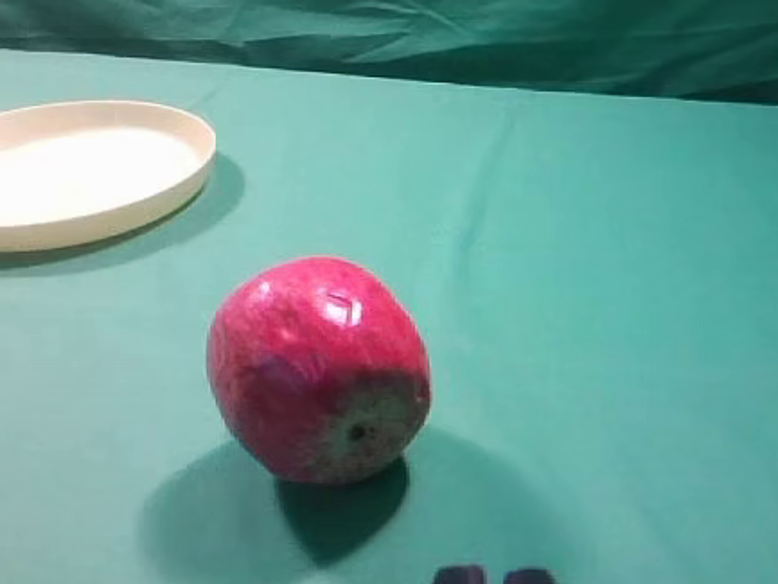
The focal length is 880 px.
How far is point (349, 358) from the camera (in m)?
0.288
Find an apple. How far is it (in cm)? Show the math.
Position in the image: (318, 371)
Edges: (268, 269), (371, 475)
Size in the image = √((371 − 268)² + (475 − 269)²) = 230 px
Physical size ≈ 8.0 cm
Distance = focal length × physical size / size in the image = 880 × 8.0 / 230 = 30.6 cm
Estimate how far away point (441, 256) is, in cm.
47.6
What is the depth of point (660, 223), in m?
0.506
